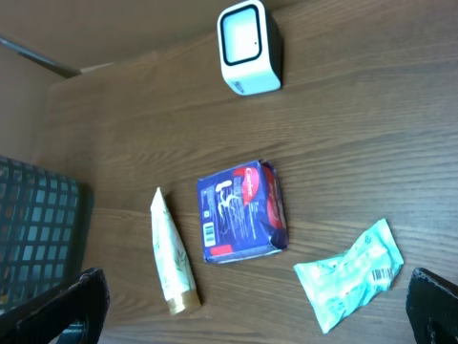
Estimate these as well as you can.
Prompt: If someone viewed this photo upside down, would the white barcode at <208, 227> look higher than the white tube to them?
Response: no

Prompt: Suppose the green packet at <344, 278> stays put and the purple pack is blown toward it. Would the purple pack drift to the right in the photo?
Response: yes

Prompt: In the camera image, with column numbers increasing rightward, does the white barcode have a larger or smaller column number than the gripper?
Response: smaller

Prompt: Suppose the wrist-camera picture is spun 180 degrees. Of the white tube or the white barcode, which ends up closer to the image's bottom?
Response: the white barcode

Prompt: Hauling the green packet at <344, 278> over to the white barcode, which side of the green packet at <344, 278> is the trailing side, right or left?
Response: right

